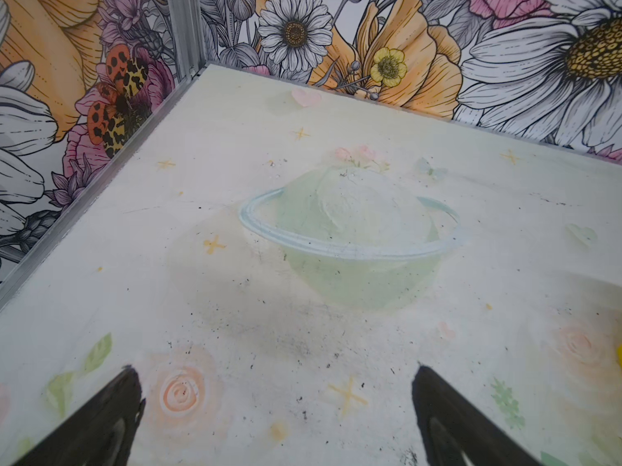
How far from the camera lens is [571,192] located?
44.4 centimetres

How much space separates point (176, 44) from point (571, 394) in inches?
27.29

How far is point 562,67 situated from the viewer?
0.45 meters

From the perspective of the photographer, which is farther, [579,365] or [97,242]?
[579,365]

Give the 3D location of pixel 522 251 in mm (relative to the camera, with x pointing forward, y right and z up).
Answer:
(365, 251, -20)

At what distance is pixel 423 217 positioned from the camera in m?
0.37

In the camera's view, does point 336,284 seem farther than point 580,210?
No

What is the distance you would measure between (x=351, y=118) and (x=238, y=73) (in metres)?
0.22

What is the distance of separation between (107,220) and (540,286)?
48.7cm

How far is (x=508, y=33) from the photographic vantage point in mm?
429

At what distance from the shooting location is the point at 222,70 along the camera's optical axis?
48.5cm

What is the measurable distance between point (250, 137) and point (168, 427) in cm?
33.5

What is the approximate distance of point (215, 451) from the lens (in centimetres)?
20.3

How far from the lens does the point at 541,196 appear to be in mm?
429

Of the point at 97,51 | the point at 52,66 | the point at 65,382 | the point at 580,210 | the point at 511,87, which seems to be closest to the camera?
the point at 65,382

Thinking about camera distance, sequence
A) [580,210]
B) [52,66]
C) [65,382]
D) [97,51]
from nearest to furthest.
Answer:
[65,382] < [52,66] < [97,51] < [580,210]

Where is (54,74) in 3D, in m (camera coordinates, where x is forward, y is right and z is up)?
(0.273, -0.284, 0.164)

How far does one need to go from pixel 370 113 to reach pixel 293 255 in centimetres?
30.0

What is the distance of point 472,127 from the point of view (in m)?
0.54

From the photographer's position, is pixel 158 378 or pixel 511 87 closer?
pixel 158 378

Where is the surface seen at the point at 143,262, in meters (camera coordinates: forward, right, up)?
(0.269, -0.173, -0.028)

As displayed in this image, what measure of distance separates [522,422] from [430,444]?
0.763 feet

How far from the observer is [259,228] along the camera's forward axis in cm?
31.5
